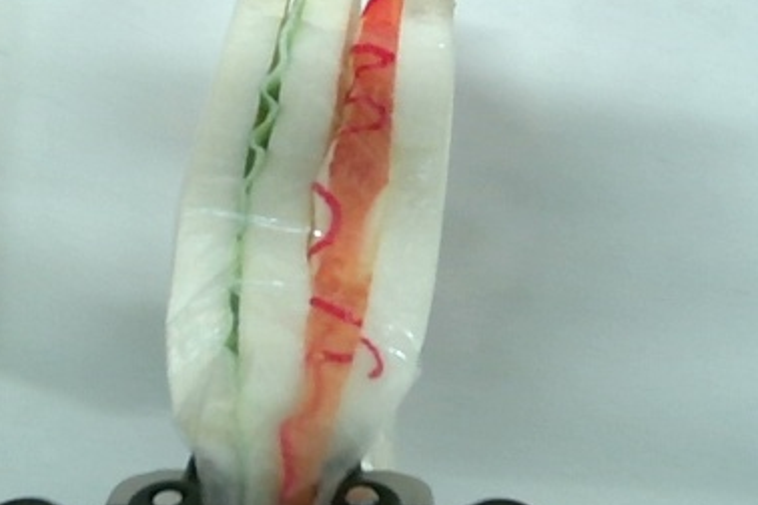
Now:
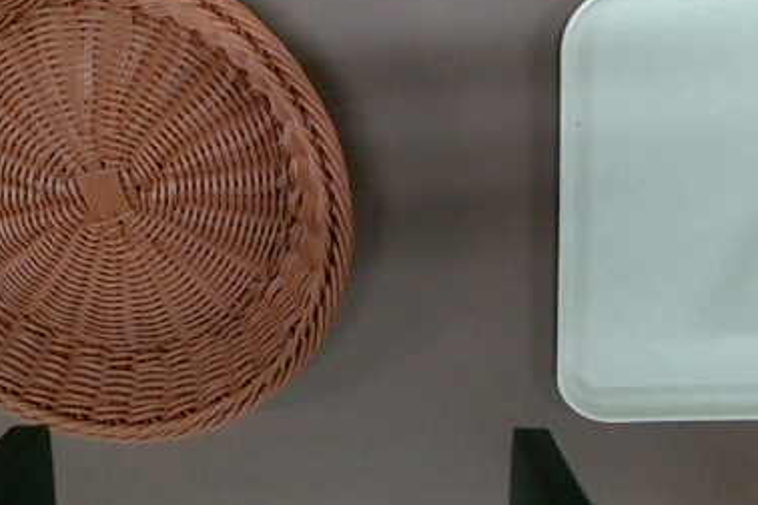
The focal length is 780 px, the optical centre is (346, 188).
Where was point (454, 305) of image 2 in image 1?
out of view
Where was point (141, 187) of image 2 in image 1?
out of view
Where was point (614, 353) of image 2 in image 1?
[28, 464]
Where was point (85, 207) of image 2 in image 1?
out of view
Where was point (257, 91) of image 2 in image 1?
out of view
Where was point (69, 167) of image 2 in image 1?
out of view
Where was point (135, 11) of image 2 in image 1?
out of view
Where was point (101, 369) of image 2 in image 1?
out of view
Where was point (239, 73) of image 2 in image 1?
out of view
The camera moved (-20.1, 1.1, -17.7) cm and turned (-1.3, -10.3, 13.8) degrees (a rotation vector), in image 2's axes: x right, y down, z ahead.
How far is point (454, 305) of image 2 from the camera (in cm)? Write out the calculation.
Same point in image 1: out of view, so can't triangulate
Estimated depth ≈ 47.6 cm
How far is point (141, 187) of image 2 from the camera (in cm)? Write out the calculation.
Same point in image 1: out of view, so can't triangulate
Estimated depth ≈ 45.8 cm
